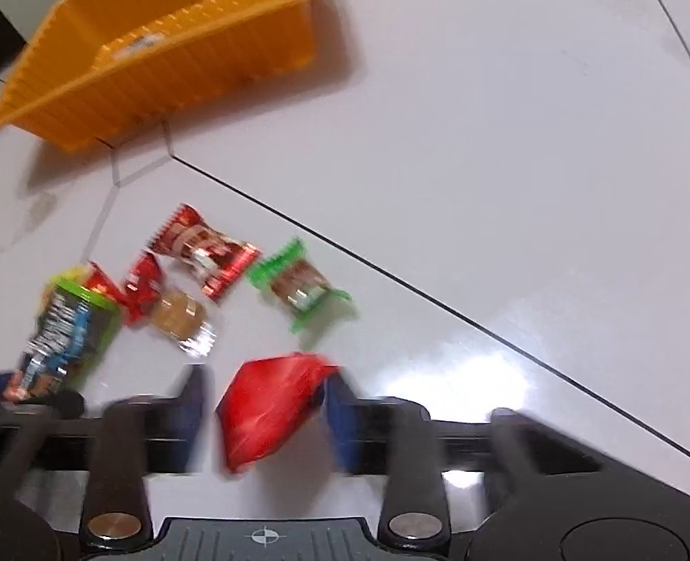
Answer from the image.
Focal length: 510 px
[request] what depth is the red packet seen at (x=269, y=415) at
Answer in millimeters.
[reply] 129 mm
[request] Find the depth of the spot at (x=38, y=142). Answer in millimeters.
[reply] 394 mm
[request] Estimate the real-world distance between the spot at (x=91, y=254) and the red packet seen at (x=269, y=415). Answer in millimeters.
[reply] 226 mm
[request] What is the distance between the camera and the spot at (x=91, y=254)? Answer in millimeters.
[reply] 297 mm
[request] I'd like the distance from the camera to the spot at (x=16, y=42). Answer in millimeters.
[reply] 2358 mm
